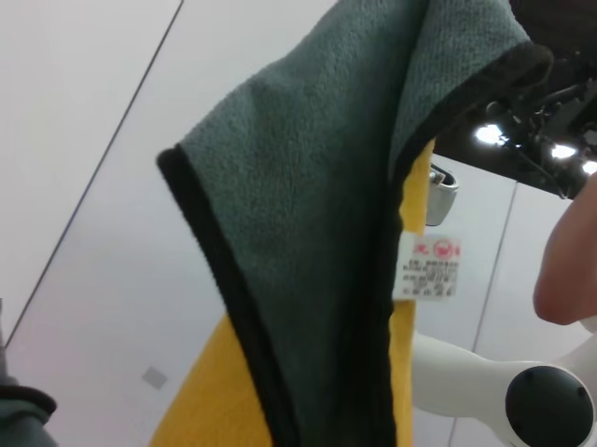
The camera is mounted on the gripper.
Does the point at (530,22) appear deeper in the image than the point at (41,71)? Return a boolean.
true

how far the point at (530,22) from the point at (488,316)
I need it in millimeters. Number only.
2403

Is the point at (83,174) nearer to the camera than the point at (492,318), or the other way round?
point at (83,174)

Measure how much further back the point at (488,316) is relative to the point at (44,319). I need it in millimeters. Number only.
591

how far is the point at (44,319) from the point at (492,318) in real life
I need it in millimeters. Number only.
1006

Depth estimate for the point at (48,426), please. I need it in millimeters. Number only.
733

